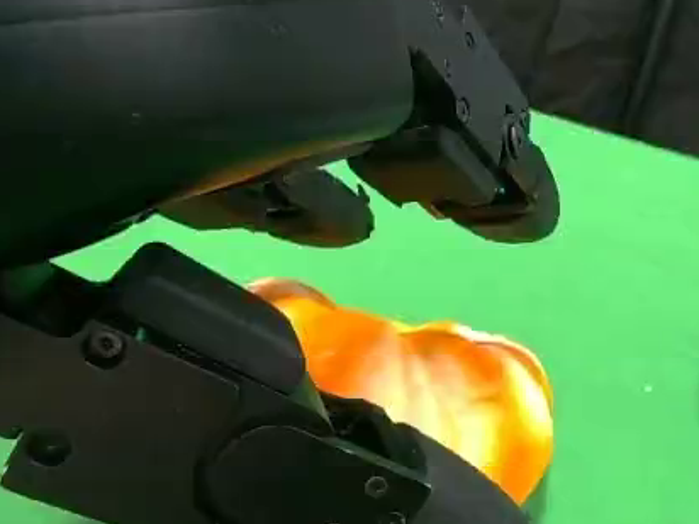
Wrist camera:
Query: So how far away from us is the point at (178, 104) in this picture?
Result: 6.6 centimetres
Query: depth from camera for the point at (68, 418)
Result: 8.3 centimetres
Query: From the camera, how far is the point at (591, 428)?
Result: 20.7 centimetres
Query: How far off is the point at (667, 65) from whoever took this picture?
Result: 86.5 centimetres
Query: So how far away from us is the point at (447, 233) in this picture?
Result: 33.3 centimetres
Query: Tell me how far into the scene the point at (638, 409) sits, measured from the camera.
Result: 21.7 centimetres
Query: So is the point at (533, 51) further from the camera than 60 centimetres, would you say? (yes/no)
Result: Yes
